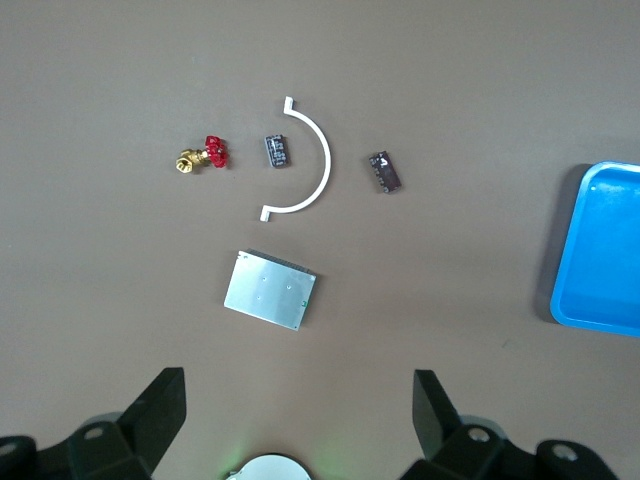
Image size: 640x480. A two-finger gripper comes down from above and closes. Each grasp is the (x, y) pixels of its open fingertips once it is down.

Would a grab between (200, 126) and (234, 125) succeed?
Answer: No

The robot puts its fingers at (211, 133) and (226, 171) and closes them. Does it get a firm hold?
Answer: Yes

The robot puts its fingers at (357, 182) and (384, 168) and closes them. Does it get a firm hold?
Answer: No

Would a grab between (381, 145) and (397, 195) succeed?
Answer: Yes

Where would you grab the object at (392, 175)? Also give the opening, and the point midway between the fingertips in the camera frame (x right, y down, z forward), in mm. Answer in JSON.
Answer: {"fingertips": [[370, 179], [398, 165]], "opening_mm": 49, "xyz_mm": [98, -115, 621]}

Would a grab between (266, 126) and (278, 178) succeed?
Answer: Yes

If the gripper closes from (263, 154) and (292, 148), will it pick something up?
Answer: Yes

